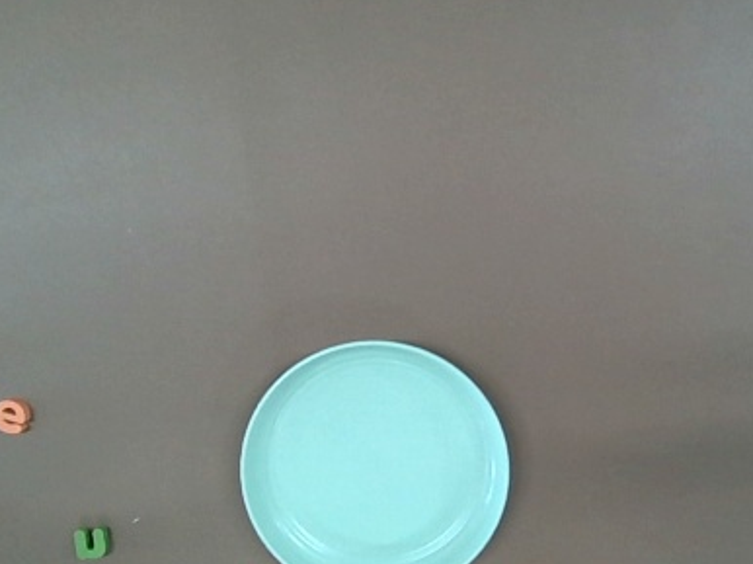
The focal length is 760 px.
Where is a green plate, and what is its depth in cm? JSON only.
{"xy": [373, 469], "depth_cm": 57.5}
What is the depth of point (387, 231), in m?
0.56
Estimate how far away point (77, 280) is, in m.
0.56
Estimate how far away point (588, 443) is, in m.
0.58
